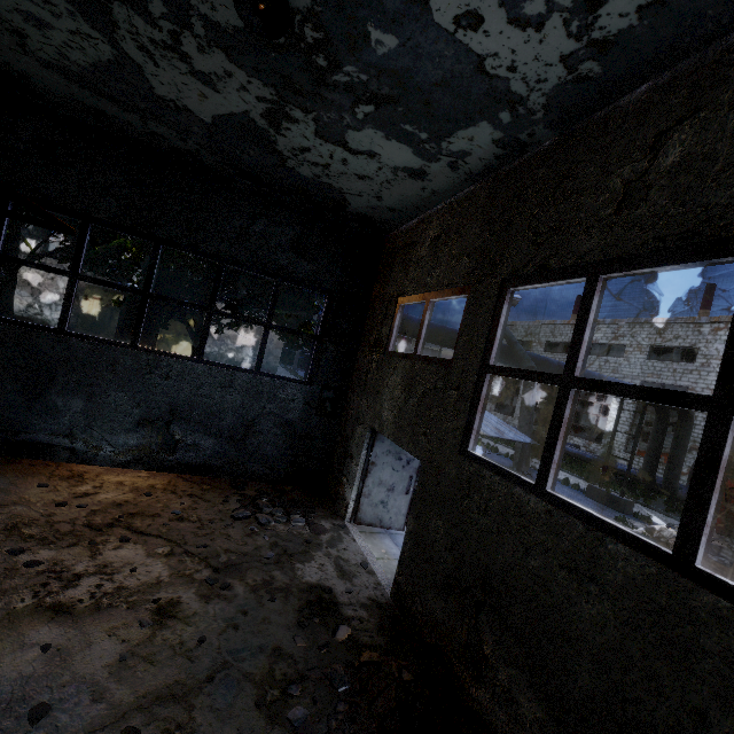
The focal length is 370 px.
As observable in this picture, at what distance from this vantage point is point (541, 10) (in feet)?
10.6

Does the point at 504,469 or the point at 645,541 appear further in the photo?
the point at 504,469

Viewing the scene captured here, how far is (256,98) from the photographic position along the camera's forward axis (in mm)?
5363

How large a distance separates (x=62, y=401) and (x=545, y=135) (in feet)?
32.0

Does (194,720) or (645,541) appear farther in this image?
(194,720)

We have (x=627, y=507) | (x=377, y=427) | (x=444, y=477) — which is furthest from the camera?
(x=627, y=507)

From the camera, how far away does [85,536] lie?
5516 mm

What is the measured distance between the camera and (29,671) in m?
3.42

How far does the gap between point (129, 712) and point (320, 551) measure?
365 centimetres

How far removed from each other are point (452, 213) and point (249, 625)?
278 inches

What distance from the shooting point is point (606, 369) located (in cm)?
2809

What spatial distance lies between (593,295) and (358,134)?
4203 millimetres

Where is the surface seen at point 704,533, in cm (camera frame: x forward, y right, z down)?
(255, 235, 116)

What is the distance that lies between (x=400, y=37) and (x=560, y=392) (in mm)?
4061

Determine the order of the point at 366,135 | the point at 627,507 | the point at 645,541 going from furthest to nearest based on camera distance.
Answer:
the point at 627,507
the point at 366,135
the point at 645,541

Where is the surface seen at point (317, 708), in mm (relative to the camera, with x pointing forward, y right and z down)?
(3738, -508, 3475)

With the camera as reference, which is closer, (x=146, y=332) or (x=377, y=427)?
(x=377, y=427)

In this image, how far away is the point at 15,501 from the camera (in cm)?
594

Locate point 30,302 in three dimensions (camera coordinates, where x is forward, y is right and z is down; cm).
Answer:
(2509, -2302, -443)

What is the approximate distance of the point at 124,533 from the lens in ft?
19.0

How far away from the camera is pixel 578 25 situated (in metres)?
3.28

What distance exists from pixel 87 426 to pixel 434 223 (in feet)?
27.3

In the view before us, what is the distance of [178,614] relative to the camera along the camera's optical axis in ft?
14.7
